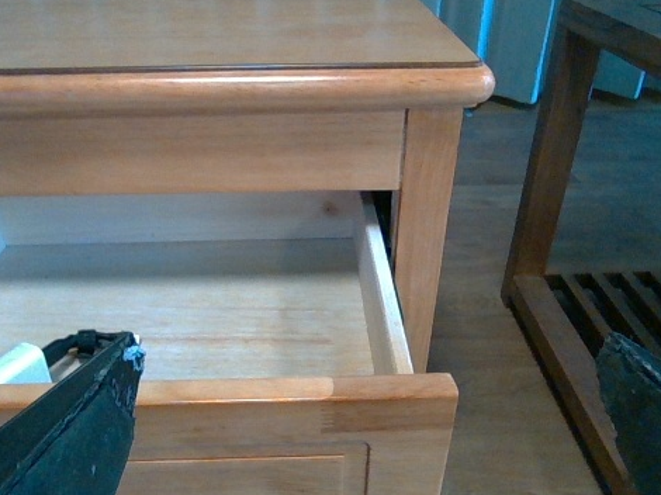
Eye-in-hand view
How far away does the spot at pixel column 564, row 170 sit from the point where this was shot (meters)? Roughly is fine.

0.77m

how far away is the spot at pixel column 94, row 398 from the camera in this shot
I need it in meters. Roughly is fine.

0.08m

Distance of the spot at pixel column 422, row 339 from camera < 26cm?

no

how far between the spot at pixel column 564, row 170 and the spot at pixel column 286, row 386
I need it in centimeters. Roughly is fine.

64cm

